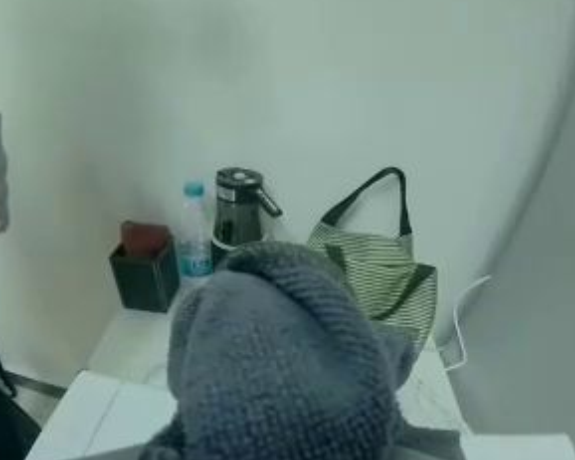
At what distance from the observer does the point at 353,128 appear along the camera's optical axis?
44.5cm

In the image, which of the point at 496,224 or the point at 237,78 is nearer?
the point at 237,78

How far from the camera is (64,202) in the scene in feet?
1.671

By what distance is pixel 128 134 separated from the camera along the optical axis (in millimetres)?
453

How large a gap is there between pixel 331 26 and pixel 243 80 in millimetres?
139

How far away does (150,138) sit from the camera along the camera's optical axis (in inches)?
17.98

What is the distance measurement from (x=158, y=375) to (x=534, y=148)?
72.3 centimetres

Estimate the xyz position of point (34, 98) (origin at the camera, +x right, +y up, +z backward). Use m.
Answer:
(-0.428, 0.246, -0.418)

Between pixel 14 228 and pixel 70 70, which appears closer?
pixel 70 70

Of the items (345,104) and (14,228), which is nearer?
(345,104)

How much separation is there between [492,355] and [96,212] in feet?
2.393

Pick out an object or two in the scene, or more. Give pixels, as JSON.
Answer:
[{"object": "cloth", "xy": [279, 419]}]

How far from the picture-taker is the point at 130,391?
0.131 meters

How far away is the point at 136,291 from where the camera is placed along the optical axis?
48.8cm

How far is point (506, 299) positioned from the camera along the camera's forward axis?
1.250 feet

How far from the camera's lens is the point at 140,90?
0.421 m

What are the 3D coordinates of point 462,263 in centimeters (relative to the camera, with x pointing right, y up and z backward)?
(34.0, -5.7, -53.9)

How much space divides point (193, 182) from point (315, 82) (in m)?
0.236
